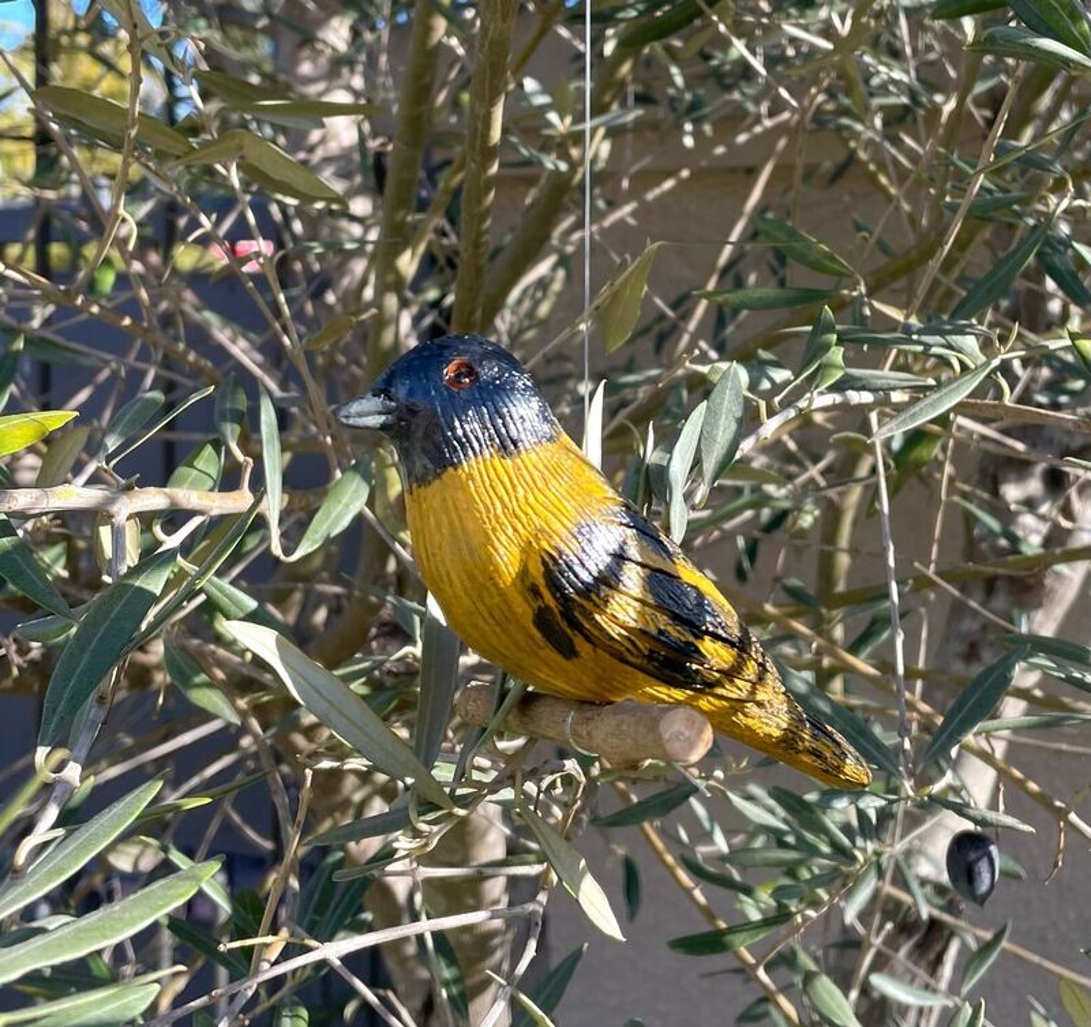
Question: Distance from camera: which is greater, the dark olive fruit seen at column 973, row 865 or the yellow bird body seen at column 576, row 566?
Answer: The dark olive fruit.

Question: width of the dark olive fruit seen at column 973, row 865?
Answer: 14 mm.

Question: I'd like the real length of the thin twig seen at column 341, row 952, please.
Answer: 83 mm.

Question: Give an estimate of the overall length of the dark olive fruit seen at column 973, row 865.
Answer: 20 mm.

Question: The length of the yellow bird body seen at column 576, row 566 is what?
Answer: 137 mm.

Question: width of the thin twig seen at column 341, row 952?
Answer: 3 mm.

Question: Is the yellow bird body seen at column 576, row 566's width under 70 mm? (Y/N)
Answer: Y.

